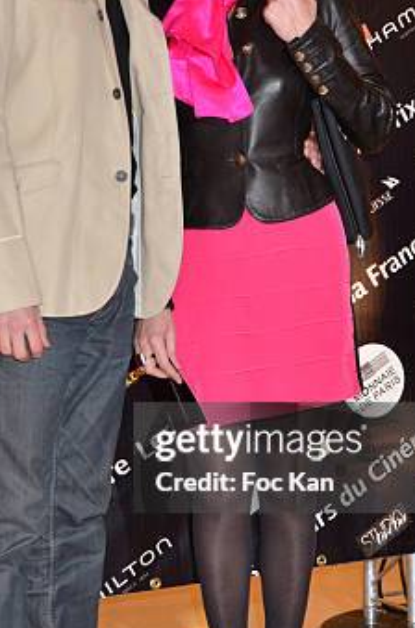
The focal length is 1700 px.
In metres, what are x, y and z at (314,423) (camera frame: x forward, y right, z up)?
(3.10, 0.19, -0.20)

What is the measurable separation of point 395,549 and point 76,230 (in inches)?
52.5

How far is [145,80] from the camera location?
276cm

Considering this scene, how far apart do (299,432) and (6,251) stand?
67 centimetres

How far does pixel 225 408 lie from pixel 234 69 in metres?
0.57

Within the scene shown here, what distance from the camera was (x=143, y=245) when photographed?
2.80 m

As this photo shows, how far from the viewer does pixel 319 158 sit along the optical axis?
2.93m

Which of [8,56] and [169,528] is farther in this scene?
[169,528]

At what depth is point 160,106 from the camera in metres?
2.76

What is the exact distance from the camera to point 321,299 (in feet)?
9.44

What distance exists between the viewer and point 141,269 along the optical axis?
2.82 m

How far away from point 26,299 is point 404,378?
1.25m

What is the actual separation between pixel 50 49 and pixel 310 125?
0.52 metres

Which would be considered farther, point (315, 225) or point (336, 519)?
point (336, 519)

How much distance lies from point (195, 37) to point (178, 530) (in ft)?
3.51

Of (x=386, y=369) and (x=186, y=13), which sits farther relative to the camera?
(x=386, y=369)

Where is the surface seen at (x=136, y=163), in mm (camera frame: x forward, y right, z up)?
(2798, -118, 247)

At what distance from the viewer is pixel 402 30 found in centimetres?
354

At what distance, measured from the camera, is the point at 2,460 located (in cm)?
266

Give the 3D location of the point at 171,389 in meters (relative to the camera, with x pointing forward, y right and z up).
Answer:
(3.22, -0.07, -0.14)

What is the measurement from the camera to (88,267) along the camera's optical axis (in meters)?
2.66
